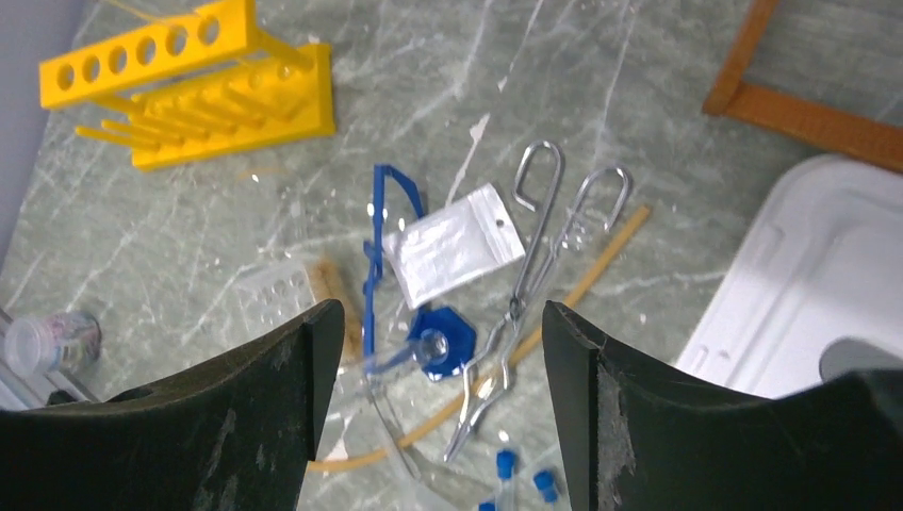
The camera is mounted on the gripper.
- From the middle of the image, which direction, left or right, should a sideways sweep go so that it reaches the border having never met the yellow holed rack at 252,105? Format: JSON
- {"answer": "right"}
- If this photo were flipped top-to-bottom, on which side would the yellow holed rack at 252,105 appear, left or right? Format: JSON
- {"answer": "left"}
